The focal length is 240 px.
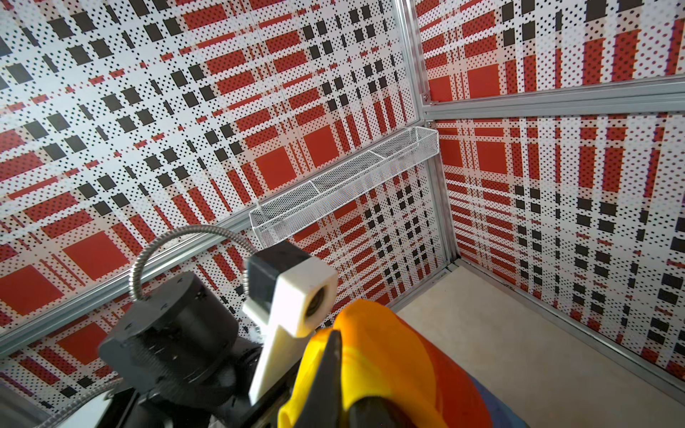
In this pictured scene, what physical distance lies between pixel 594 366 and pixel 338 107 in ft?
2.292

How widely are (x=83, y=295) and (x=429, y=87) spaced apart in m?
0.830

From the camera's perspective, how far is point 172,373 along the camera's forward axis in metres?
0.166

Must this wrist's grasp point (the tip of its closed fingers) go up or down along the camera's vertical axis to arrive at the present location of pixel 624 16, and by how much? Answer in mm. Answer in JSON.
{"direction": "up", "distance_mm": 265}

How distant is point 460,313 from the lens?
62.6 centimetres

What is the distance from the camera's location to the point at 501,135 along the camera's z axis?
49.0 cm

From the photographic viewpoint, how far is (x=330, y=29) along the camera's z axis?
1.641ft

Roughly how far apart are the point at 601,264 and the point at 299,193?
60.1 cm

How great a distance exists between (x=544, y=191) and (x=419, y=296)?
0.408 metres

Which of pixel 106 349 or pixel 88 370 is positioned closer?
pixel 106 349

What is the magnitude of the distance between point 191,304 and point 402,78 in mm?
616

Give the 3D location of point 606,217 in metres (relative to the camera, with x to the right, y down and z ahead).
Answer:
(0.436, 0.013, 0.402)

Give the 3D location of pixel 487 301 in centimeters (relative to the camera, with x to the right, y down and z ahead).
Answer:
(36.8, 22.5, 62.7)

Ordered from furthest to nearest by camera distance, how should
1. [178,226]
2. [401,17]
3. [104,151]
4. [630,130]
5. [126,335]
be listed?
[401,17]
[178,226]
[104,151]
[630,130]
[126,335]

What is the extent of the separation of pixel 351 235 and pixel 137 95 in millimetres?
513

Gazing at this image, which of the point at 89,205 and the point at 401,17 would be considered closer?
the point at 89,205

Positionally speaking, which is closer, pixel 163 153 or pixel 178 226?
pixel 163 153

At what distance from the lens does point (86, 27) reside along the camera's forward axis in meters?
0.366

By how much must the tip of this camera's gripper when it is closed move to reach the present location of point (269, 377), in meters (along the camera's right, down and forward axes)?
(-0.047, 0.048, 0.057)

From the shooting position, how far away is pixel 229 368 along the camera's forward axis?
18.4cm

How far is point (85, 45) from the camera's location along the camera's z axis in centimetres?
37.1

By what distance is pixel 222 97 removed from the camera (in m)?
0.458

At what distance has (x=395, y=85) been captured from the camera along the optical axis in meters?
0.594

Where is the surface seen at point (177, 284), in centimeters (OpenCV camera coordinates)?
(-13.1, 5.4, 18.5)

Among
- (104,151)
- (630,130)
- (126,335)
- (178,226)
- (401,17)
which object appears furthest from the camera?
(401,17)

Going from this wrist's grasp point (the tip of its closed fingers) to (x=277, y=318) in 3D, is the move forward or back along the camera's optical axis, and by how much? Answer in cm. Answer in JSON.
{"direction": "forward", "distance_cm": 3.8}

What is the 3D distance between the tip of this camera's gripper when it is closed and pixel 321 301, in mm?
46
